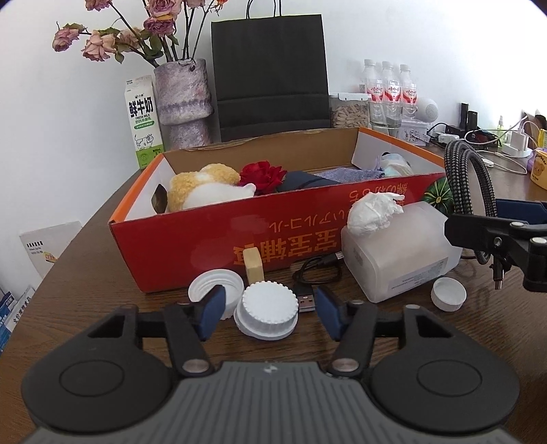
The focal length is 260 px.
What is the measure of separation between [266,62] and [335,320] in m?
0.560

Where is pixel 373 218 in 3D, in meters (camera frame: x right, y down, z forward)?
(0.068, -0.007, 0.161)

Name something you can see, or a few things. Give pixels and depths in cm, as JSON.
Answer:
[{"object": "white ribbed cap", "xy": [268, 309], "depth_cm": 15.3}, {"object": "red cardboard box", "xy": [219, 236], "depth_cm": 18.1}, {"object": "plush toy", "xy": [202, 188], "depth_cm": 25.3}, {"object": "wooden table", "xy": [85, 260], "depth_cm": 25.2}, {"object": "red fabric rose", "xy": [262, 176], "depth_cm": 27.9}, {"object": "frosted tissue box", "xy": [400, 253], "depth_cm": 15.7}]

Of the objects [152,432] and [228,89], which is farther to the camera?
[228,89]

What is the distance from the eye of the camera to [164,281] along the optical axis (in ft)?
0.635

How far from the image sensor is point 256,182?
0.277 m

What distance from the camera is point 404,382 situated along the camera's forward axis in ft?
0.157

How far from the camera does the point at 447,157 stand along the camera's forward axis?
0.132 m

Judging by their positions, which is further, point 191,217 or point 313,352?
point 191,217

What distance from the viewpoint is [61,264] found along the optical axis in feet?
0.811

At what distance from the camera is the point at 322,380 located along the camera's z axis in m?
0.052

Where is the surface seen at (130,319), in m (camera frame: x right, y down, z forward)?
(-0.051, 0.033, 0.078)

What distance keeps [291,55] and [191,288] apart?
20.83 inches

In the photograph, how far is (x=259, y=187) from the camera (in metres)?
0.271

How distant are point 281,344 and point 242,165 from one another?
29.7 centimetres

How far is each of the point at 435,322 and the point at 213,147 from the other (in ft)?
1.185

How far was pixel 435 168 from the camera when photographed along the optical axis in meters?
0.244
